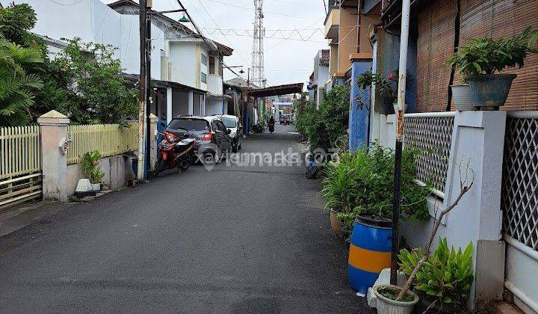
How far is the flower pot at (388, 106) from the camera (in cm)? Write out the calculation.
Endpoints: (387, 96), (387, 114)
Real size: about 36.8 cm
Size in pixels = 114 - 96 = 18 px
Focal length: about 460 px
Distance = focal length * real size / size in pixels = 460 * 36.8 / 18 = 940.4 cm
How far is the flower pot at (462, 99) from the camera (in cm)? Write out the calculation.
Endpoints: (462, 84), (462, 111)
Real size: about 25.9 cm
Size in pixels = 111 - 84 = 27 px
Distance = focal length * real size / size in pixels = 460 * 25.9 / 27 = 441.3 cm
